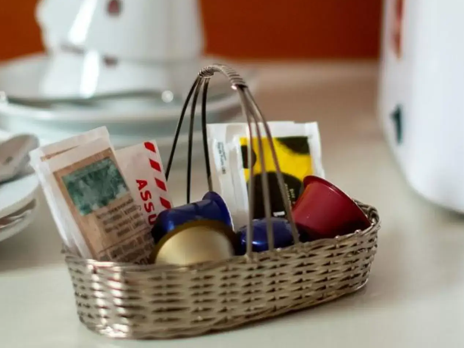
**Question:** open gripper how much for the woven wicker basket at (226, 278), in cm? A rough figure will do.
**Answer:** 12 centimetres.

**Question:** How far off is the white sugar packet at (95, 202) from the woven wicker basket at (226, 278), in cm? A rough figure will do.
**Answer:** 6 centimetres.

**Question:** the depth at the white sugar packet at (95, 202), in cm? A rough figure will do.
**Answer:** 64 centimetres.

